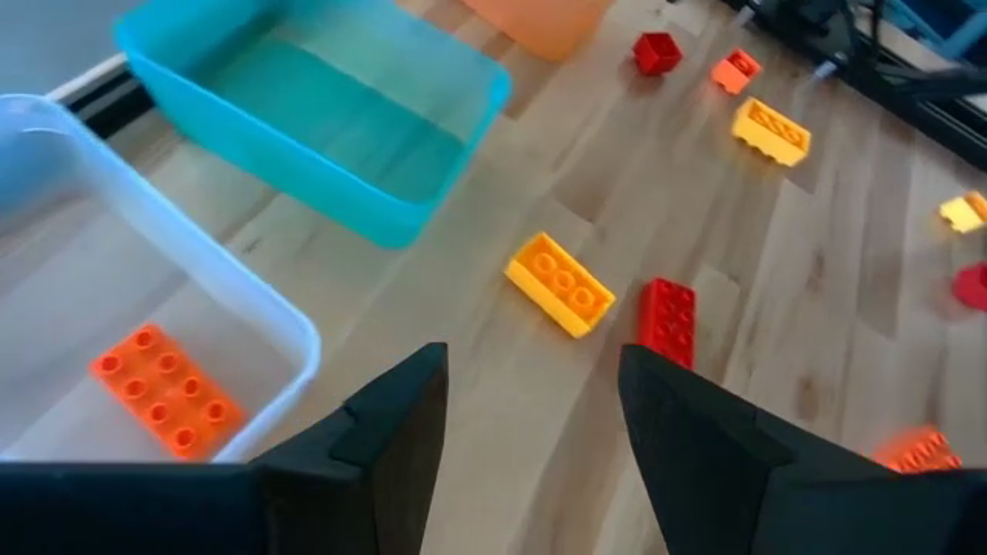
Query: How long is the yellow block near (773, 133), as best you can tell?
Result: 7.2 cm
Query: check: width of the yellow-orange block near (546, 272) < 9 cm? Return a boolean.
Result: true
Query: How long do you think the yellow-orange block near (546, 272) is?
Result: 6.6 cm
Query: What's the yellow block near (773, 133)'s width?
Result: 3.7 cm
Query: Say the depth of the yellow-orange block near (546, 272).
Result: 31.6 cm
